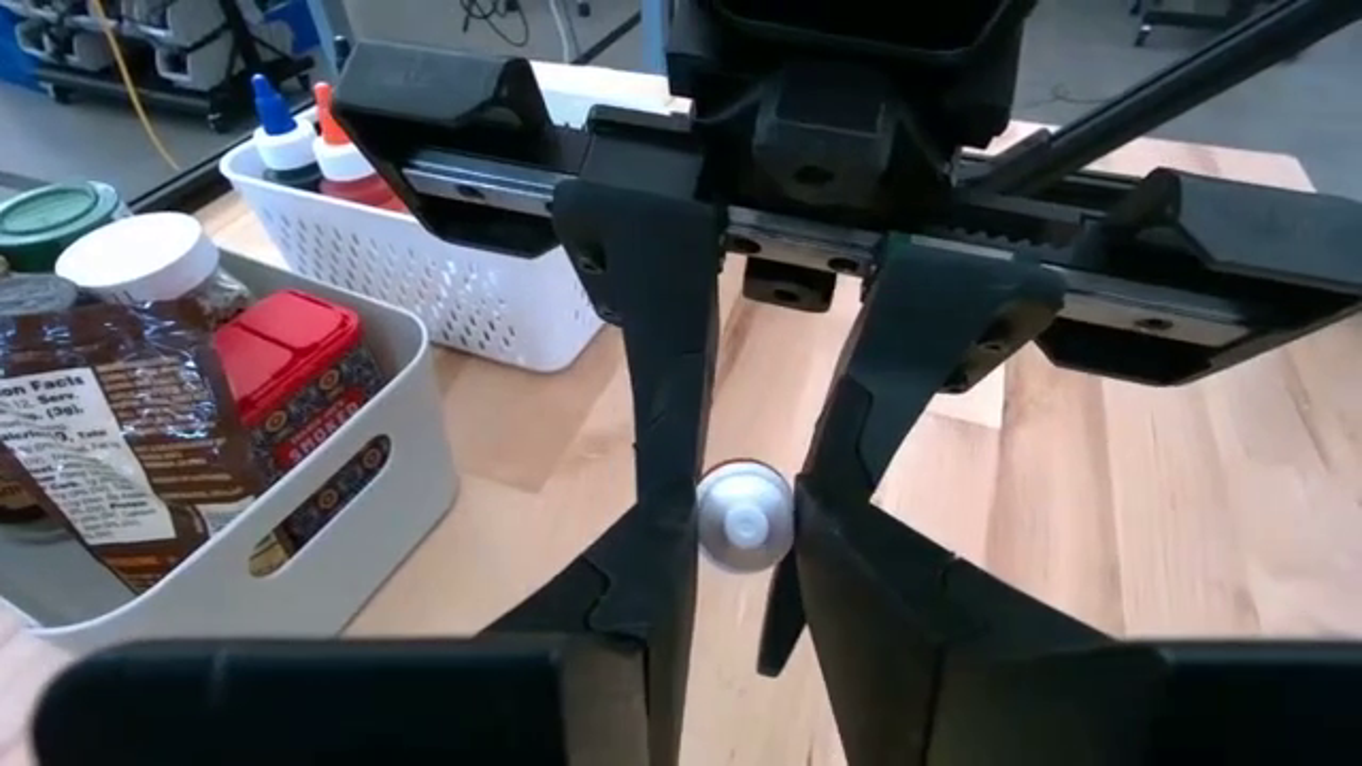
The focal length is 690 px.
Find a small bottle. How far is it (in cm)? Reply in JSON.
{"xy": [286, 135], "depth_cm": 32.6}
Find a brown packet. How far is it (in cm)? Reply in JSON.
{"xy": [124, 437], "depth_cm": 20.4}
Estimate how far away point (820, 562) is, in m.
0.089
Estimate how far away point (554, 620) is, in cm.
6.2
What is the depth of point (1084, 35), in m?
3.128
